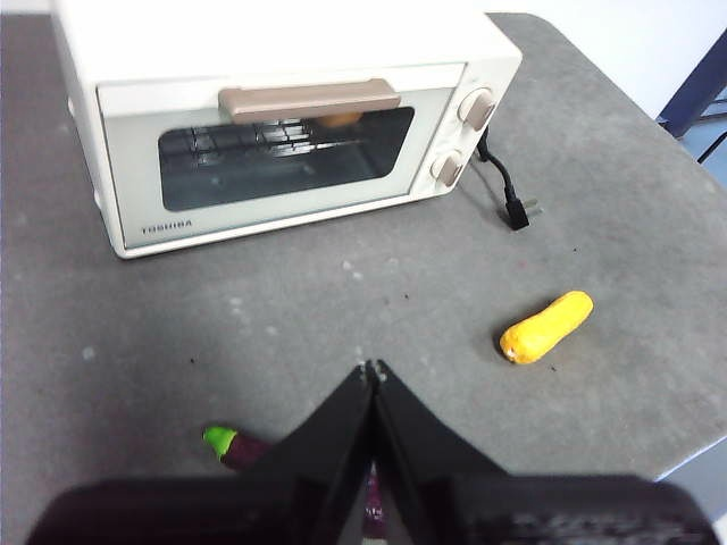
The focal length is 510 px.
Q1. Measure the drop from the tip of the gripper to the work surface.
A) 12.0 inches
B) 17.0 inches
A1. A

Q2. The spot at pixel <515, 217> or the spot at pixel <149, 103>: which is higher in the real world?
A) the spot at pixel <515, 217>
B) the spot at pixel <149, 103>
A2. B

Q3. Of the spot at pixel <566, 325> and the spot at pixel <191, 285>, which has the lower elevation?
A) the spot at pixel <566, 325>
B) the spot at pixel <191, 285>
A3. B

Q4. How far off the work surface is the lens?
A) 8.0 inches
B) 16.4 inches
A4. B

